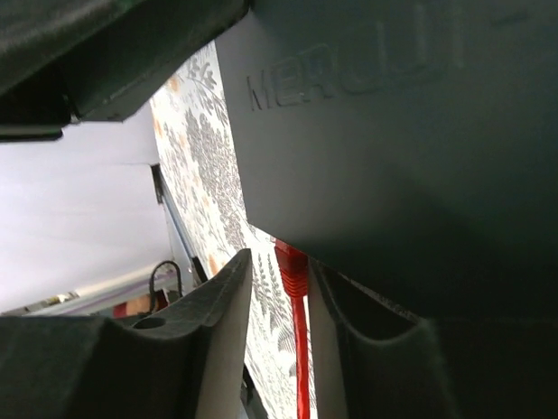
- Which would the camera see as farther away: pixel 125,166 or the spot at pixel 399,125?
- Pixel 125,166
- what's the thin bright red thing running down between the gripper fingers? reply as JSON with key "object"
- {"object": "red cable"}
- Estimate the true distance between pixel 125,166 and pixel 156,55. Report lengths in m.
- Approximately 0.530 meters
- distance pixel 267,162 and the spot at pixel 399,125
Report lengths in m.
- Approximately 0.061 meters
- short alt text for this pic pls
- Gripper fingers around a red cable beside a dark box
- What's the range from the camera to pixel 156,55 in m?
- Approximately 0.108 meters
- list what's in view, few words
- gripper fingers, red cable, dark box with raised lettering, patterned surface, black cable loop, white wall
